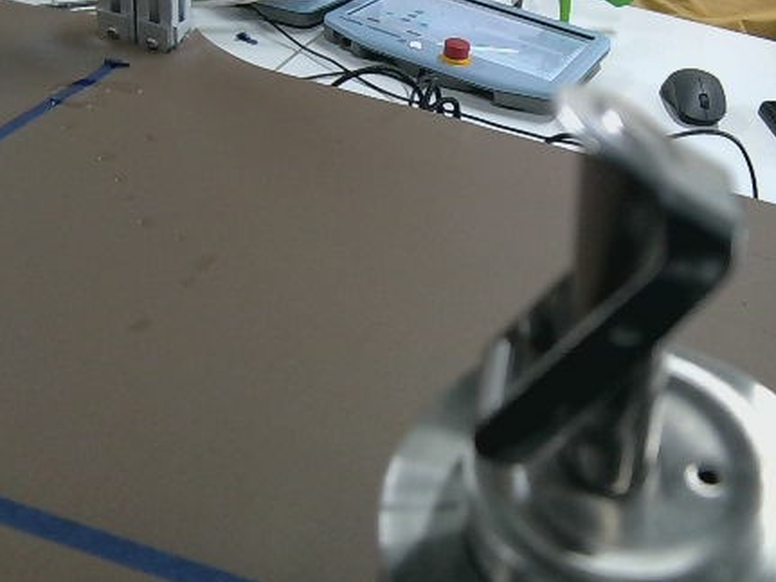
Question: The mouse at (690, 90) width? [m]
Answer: roughly 0.073 m

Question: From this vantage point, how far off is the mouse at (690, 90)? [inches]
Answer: About 38.5 in from the camera.

